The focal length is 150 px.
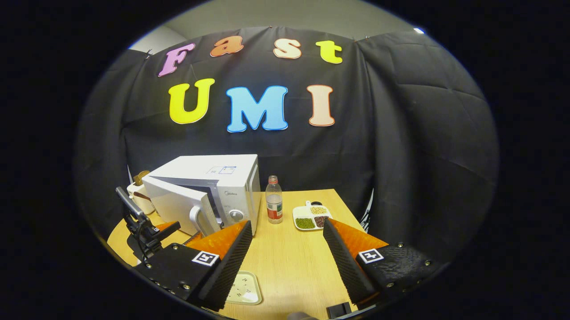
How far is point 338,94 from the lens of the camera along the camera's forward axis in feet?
2.396

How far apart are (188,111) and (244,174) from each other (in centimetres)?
64.6

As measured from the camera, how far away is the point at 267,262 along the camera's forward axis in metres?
0.322

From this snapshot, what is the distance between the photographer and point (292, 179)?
847 mm

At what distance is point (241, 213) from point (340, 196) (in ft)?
2.343

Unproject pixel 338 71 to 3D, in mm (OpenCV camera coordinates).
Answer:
(338, -664, 687)

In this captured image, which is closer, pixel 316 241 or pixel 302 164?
pixel 316 241

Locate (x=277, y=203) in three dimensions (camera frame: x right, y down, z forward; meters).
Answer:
(-0.030, 0.157, 0.471)

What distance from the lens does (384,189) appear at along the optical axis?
2.057ft

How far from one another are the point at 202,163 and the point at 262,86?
0.563m

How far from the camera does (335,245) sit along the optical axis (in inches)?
3.93

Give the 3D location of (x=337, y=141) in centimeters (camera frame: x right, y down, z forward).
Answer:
(30.7, -14.9, 80.3)

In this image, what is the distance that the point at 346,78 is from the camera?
2.286ft

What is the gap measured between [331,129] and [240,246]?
814 millimetres

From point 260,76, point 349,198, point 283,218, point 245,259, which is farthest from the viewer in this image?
point 349,198

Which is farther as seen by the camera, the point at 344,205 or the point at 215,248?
the point at 344,205

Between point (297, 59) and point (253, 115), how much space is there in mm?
504

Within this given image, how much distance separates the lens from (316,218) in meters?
0.509

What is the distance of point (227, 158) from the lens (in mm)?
554

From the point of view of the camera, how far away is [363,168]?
2.699 feet

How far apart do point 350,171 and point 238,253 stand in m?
0.869

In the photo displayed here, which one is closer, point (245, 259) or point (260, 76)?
point (245, 259)

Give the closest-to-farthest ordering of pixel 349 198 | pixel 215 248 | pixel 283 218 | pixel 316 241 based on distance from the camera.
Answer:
pixel 215 248 → pixel 316 241 → pixel 283 218 → pixel 349 198
